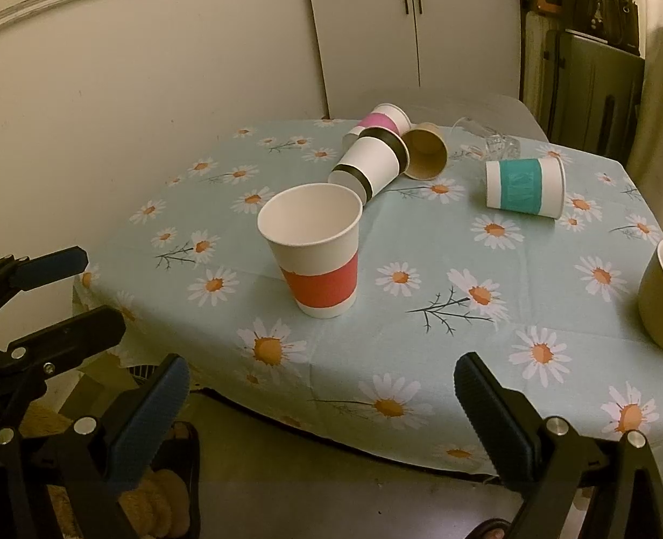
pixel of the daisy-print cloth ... 431,340
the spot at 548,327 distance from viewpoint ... 22.9 cm
